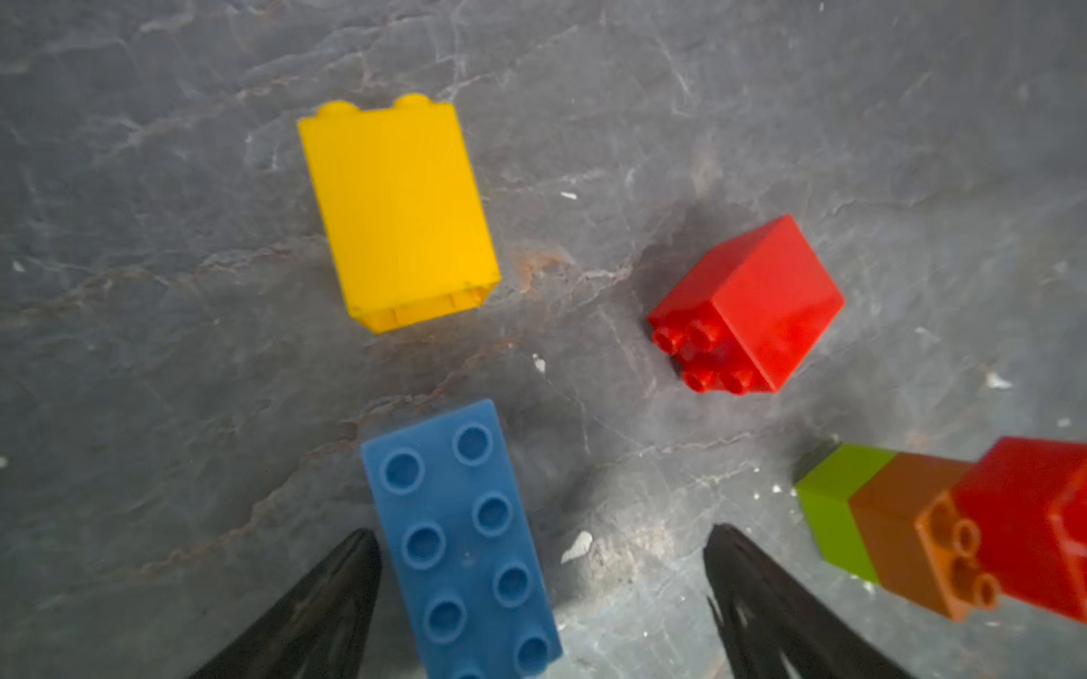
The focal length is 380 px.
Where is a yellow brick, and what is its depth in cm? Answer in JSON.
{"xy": [400, 211], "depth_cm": 8.1}
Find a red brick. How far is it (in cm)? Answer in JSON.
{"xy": [752, 305], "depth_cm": 10.5}
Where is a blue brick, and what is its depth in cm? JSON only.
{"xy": [463, 540], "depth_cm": 8.1}
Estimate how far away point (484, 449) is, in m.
0.085
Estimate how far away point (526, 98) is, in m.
0.125
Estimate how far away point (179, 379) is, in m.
0.094
